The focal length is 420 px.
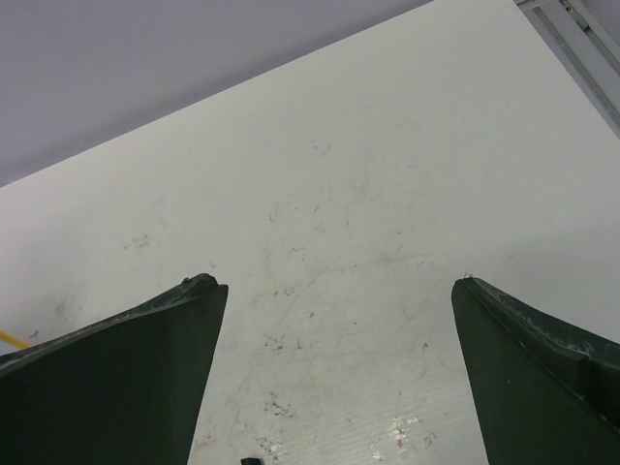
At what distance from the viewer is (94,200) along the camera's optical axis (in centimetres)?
59.7

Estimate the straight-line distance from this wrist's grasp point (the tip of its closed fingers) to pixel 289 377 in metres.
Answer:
0.245

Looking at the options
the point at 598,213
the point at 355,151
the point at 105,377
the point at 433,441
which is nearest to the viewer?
the point at 105,377

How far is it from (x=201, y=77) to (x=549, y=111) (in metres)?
0.452

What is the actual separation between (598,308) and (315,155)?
315 mm

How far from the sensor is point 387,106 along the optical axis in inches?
18.77

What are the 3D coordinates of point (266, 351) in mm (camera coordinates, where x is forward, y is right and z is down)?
(388, -38, 108)

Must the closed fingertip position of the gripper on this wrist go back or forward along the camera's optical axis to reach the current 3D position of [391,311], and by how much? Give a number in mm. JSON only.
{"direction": "forward", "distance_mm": 211}

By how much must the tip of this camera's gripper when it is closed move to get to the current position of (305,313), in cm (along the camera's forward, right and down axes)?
(24.2, -1.3, 5.7)

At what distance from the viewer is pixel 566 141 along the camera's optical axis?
1.216ft

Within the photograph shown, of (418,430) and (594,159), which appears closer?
(418,430)

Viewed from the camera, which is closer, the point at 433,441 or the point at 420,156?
the point at 433,441

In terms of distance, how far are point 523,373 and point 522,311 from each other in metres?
0.017

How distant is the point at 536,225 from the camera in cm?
34.6

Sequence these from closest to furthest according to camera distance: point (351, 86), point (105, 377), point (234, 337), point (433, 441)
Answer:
point (105, 377) → point (433, 441) → point (234, 337) → point (351, 86)

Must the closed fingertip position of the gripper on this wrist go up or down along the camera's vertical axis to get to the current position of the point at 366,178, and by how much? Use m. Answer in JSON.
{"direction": "up", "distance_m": 0.074}

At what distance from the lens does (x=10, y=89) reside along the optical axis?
58.6 centimetres

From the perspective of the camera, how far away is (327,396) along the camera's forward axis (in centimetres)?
34.7

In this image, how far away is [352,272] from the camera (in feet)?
1.287

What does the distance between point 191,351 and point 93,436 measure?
46mm

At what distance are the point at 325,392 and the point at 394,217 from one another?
172 mm

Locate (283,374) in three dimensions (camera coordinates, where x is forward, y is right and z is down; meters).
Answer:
(0.371, -0.023, 0.124)

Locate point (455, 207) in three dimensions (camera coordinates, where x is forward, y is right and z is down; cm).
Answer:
(38.3, 13.7, -2.3)

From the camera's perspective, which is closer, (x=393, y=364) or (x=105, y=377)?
(x=105, y=377)

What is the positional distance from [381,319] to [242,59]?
416 mm

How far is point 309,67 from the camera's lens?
56.1 cm

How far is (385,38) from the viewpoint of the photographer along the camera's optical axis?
1.751ft
